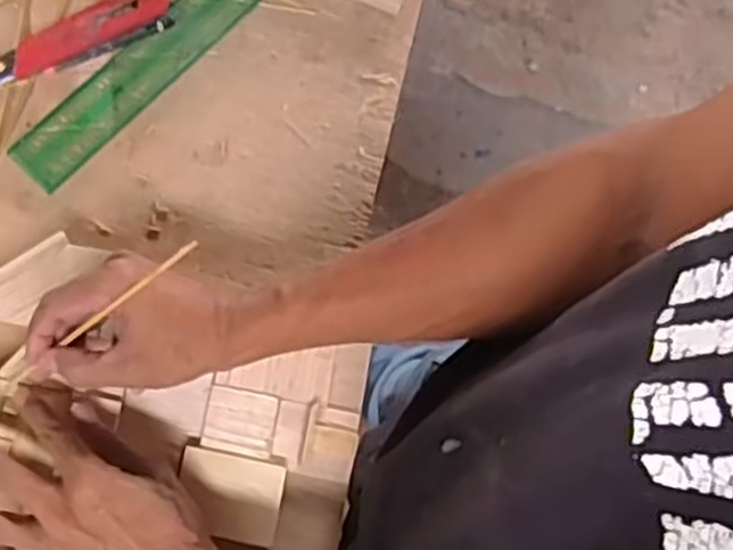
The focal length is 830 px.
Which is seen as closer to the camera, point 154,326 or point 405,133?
point 154,326

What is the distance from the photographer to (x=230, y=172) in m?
0.61

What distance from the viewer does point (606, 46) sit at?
1.68 meters

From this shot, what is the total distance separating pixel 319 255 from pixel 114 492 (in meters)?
0.24

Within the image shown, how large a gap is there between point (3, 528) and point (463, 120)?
1249mm

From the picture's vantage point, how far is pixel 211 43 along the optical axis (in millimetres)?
634

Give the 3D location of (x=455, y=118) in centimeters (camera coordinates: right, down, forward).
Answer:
(14.9, -27.6, 155.4)

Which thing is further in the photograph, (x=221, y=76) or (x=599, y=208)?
(x=221, y=76)

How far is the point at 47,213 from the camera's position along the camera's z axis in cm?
57.0

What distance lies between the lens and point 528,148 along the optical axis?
1.59 meters

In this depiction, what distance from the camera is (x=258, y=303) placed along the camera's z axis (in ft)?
1.58

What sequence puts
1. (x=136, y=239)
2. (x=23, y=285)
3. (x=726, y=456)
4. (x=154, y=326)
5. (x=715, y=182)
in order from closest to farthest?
(x=726, y=456)
(x=715, y=182)
(x=154, y=326)
(x=23, y=285)
(x=136, y=239)

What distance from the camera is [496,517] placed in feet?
1.15

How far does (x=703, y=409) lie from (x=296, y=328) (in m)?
0.25

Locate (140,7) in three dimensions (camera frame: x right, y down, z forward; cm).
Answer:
(-16.7, -19.8, 60.5)

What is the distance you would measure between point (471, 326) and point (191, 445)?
199 mm

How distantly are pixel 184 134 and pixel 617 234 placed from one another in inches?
13.12

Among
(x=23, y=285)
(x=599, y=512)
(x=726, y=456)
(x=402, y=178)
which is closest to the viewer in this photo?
(x=726, y=456)

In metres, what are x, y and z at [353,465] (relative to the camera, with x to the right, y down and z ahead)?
(-0.010, 0.125, 0.549)

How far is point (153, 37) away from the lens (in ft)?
2.02

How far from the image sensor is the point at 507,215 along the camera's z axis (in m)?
0.42

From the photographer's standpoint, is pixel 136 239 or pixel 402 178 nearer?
pixel 136 239

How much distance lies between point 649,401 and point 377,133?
0.41 metres
